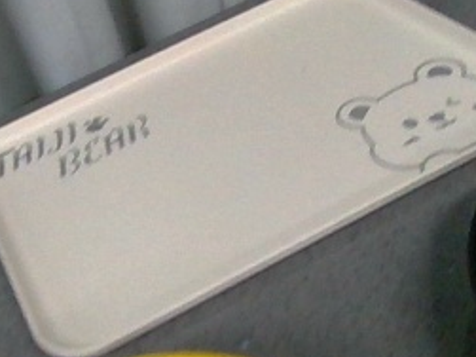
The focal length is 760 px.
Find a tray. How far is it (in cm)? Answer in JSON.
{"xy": [146, 190], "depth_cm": 54.9}
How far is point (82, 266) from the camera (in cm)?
50.7
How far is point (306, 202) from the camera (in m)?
0.496
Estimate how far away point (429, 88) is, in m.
0.546
